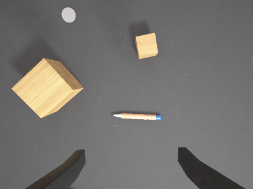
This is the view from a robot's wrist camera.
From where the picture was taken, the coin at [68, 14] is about 26.0cm away.
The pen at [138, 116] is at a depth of 26.5cm.
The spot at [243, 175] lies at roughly 27.7cm from the camera.
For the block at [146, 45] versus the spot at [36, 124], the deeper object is the spot at [36, 124].
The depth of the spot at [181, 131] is 27.4cm.
